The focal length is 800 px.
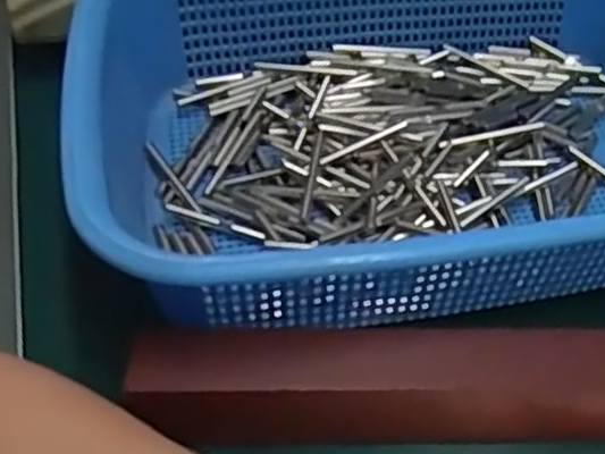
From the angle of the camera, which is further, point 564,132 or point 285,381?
point 564,132

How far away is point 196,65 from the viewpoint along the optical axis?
42.4 cm

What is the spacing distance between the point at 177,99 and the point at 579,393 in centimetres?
24.4

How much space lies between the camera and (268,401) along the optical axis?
0.904ft

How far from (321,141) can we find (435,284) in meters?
0.11

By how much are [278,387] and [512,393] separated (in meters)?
0.08

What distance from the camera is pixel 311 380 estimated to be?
27.4cm

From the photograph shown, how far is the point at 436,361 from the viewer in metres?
0.28

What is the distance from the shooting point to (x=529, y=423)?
291mm

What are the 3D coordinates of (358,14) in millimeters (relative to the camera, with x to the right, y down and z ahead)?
(30, -112, 420)

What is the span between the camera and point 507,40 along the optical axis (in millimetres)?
439

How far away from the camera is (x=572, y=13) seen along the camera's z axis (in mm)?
427

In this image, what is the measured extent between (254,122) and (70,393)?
0.574 ft

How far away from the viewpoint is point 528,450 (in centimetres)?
29.2

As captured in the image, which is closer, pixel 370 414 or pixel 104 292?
pixel 370 414

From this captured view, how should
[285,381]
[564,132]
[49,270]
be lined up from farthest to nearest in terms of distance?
[49,270], [564,132], [285,381]

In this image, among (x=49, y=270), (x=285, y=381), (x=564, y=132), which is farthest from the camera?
(x=49, y=270)

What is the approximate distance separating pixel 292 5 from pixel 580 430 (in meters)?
0.25

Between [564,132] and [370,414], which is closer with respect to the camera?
[370,414]

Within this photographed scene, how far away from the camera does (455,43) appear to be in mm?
439

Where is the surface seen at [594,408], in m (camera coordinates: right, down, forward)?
(0.110, 0.068, 0.289)

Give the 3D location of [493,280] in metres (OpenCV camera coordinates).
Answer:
(0.075, 0.021, 0.307)

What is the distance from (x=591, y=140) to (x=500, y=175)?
0.06 meters
